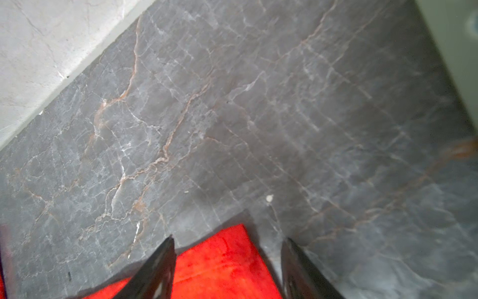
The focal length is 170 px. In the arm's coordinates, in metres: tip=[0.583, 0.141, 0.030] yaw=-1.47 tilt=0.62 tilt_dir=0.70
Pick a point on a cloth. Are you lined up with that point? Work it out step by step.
Cloth: pixel (221, 269)
Where the gripper would land if it went straight down: (235, 235)
Gap right in the picture ≈ -0.009 m
Gap up in the picture ≈ -0.022 m
Picture right, in the arm's axes = (cos(yaw), sin(yaw)) = (cos(-1.47), sin(-1.47)) = (0.101, -0.995)
Picture up, in the arm's axes = (-sin(yaw), cos(yaw)) = (0.995, 0.101)
Move = gap right × picture right + gap up × picture up = -0.009 × (0.101, -0.995) + (-0.022) × (0.995, 0.101) = (-0.023, 0.007) m
Target = tip + move = (0.583, 0.141) + (-0.023, 0.007) = (0.560, 0.148) m
Distance to move = √((-0.023)² + 0.007²) = 0.024 m
Lined up (within 0.02 m)? 0.024 ≥ 0.02, so no
